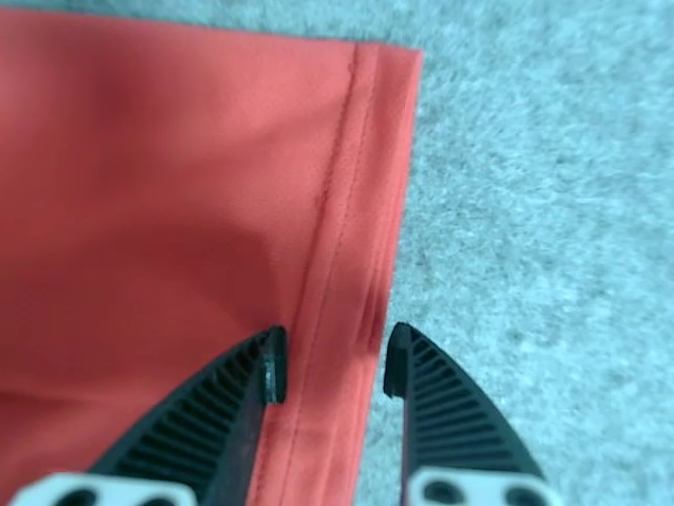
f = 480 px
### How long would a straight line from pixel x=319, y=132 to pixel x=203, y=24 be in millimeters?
50 millimetres.

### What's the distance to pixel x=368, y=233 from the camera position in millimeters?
141 millimetres.

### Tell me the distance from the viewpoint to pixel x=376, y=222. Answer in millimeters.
141 millimetres.

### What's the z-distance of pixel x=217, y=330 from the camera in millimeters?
133 millimetres.

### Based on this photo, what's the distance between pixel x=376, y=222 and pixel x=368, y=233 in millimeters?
4 millimetres.

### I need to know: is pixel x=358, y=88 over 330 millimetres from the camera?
No.

